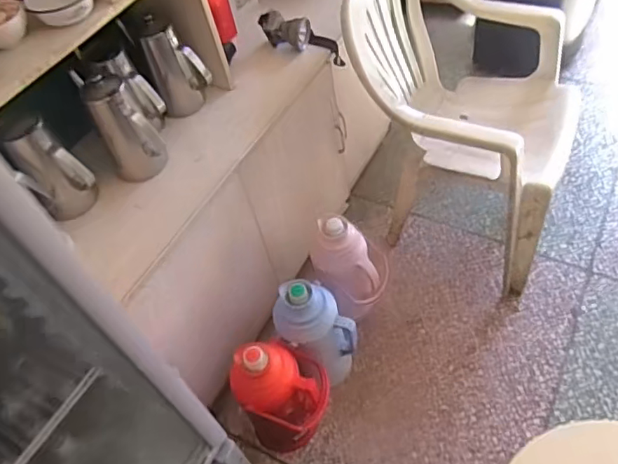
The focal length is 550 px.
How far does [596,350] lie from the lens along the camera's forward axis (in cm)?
139.3

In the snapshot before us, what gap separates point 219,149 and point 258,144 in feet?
0.291

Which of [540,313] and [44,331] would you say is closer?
[44,331]

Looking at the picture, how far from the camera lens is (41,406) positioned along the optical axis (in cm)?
84.6

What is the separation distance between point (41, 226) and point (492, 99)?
125.4 cm

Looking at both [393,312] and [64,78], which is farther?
[393,312]

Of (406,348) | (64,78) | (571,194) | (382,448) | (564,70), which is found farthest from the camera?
(564,70)

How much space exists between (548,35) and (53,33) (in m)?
1.172

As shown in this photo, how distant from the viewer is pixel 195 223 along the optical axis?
3.659ft

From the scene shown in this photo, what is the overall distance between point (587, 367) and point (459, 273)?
405 mm

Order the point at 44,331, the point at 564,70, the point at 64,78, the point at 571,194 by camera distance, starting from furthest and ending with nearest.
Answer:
the point at 564,70 > the point at 571,194 > the point at 64,78 > the point at 44,331

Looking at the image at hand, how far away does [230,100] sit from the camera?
4.412 feet

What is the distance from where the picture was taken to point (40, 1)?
93.8 centimetres

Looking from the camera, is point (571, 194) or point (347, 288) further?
point (571, 194)

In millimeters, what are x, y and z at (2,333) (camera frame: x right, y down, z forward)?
(-417, 137, 783)

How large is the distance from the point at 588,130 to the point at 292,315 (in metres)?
1.275

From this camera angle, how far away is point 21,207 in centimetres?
55.8

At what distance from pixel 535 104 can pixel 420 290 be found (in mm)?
603

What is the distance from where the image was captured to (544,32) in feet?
4.634

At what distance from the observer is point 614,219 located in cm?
163.0

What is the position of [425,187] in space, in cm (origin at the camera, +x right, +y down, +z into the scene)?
(37.3, -14.2, 174.9)

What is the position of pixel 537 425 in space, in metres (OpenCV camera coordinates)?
(0.546, 0.461, 1.315)

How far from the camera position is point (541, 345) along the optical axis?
1415mm
